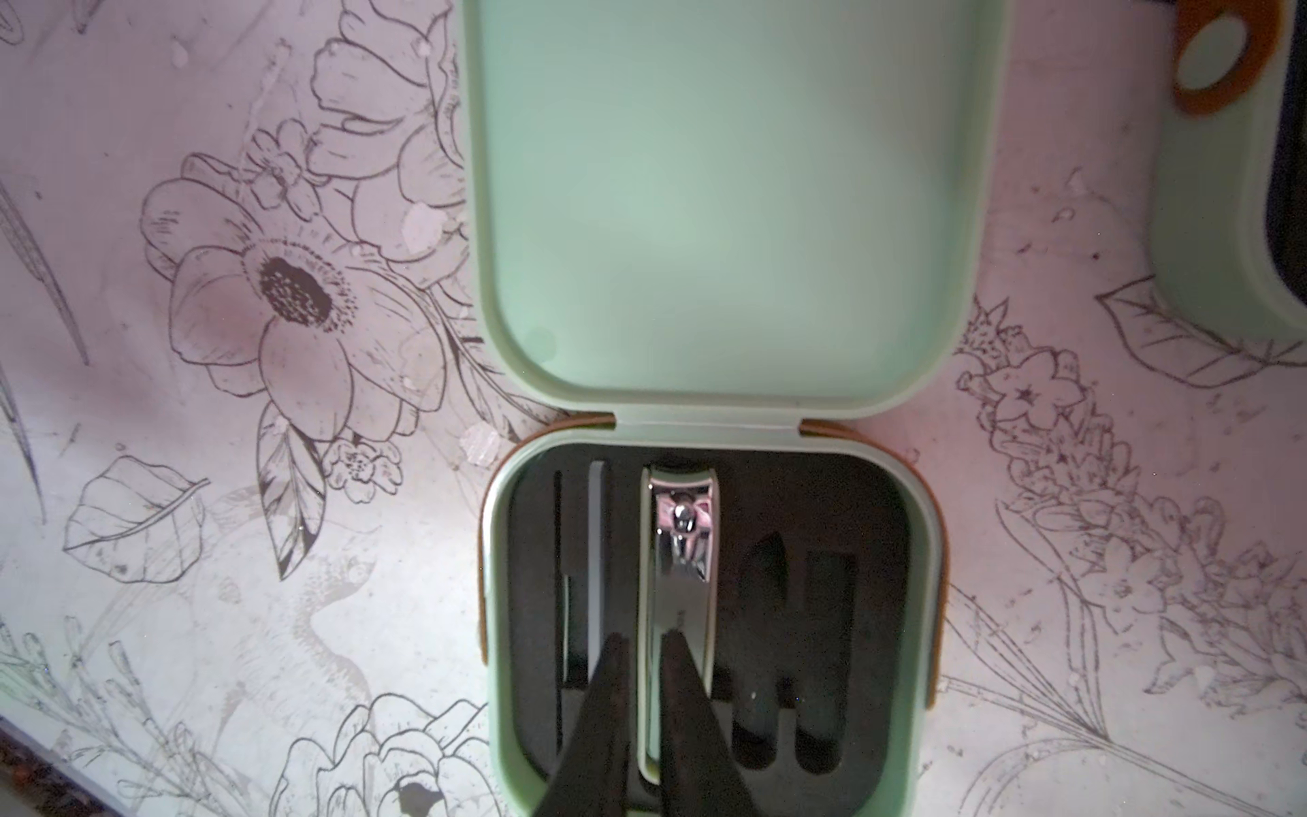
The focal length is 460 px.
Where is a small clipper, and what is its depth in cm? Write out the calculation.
Position in the image: (678, 515)
Opposite edges: (638, 625), (715, 627)
Apparent span = √((715 − 638)² + (627 − 625)²) = 77 px
Actual span ≈ 2.0 cm
Distance = focal length × actual span / apparent span = 460 × 2.0 / 77 = 11.9 cm
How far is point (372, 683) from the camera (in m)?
0.144
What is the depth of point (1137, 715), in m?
0.122
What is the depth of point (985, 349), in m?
0.115
